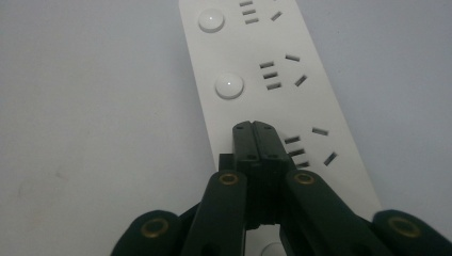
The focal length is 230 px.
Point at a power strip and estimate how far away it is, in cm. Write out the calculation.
Location: (262, 82)
Edge pixels: (209, 137), (330, 86)
Apparent size = √((330 - 209)² + (137 - 86)²) = 131 px
True size ≈ 6.4 cm
Depth = focal length · true size / apparent size = 230 · 6.4 / 131 = 11.2 cm
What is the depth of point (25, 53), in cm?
16.4
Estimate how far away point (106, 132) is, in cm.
14.5
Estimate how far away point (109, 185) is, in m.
0.14
